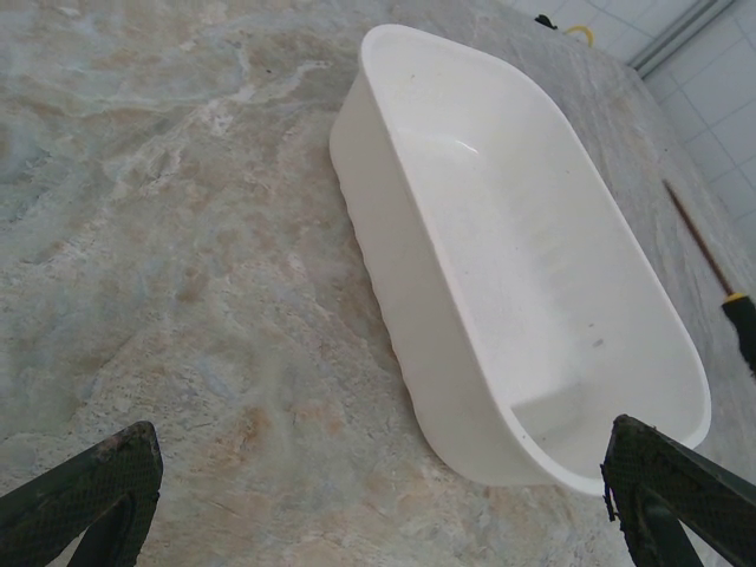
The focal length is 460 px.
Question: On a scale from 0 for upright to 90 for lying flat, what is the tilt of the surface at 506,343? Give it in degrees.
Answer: ~89°

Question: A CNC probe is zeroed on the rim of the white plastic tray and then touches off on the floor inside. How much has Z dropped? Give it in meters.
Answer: ~0.06m

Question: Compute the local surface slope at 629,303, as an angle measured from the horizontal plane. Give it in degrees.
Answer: ~84°

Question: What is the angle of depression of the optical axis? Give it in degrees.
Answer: ~48°

